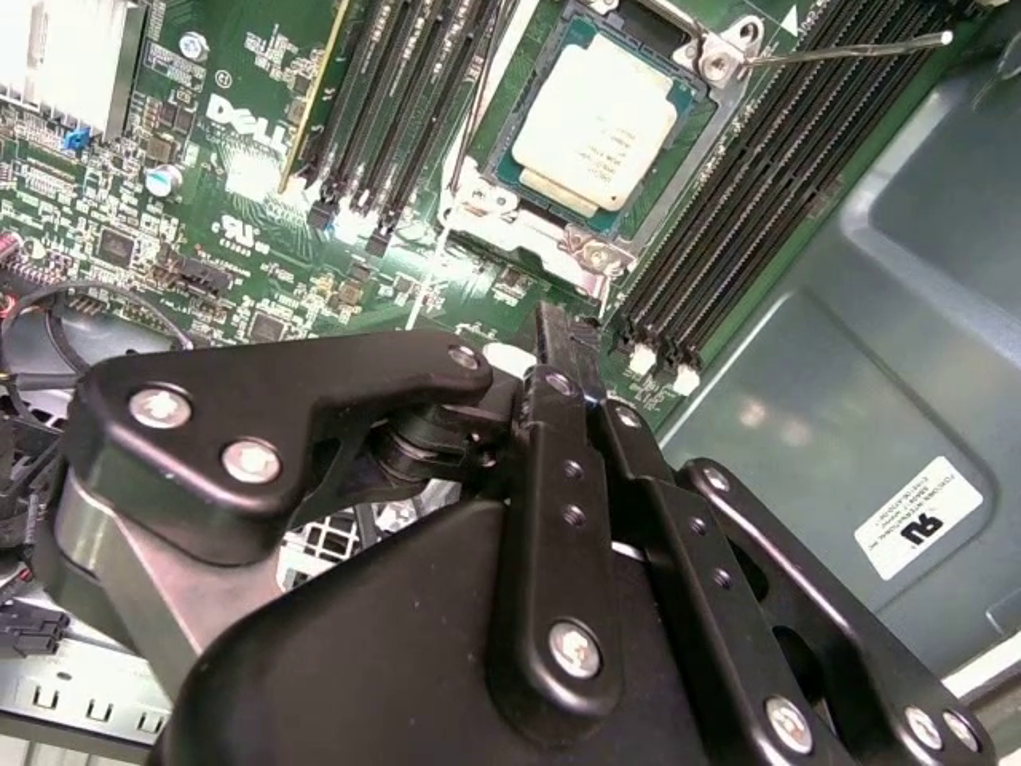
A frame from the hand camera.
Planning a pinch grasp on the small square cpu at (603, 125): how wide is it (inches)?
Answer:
1.7 inches
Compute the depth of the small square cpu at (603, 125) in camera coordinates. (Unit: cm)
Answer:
19.8 centimetres
